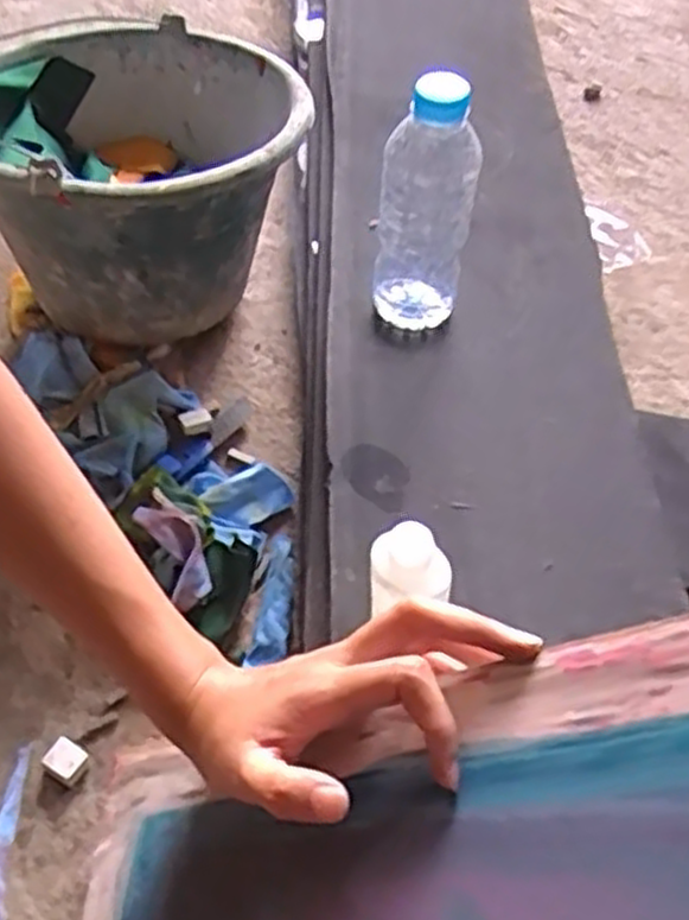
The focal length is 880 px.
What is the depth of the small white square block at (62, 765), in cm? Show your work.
Edges: (48, 749), (83, 774)
True span ≈ 2.3 cm
Span in pixels = √((83 − 48)² + (774 − 749)²) = 43 px
Distance = focal length × true span ÷ span in pixels = 880 × 2.3 ÷ 43 = 47.1 cm
